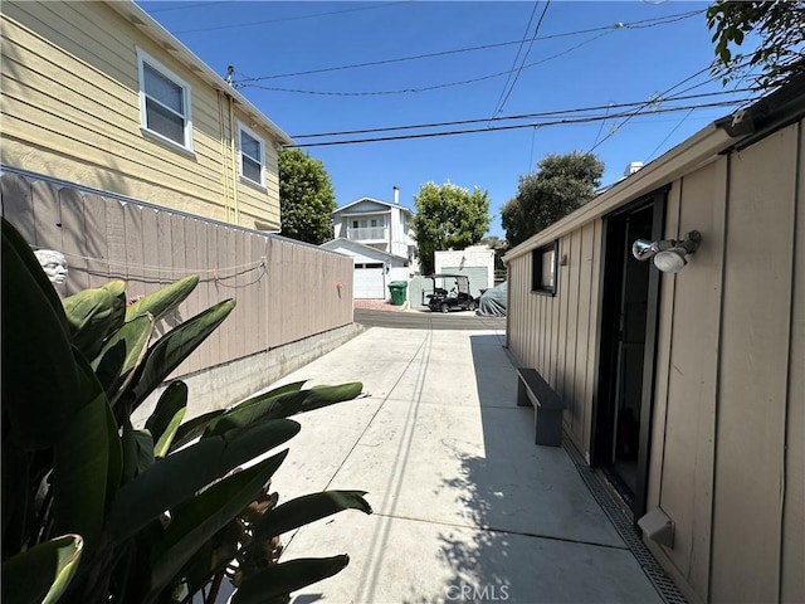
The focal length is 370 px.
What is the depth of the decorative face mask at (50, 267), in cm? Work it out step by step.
Edge pixels: (41, 249), (61, 284)
Actual size ≈ 27.6 cm
Size in pixels = √((61 − 41)² + (284 − 249)²) = 40 px
Depth = focal length × actual size / size in pixels = 370 × 27.6 / 40 = 255.3 cm
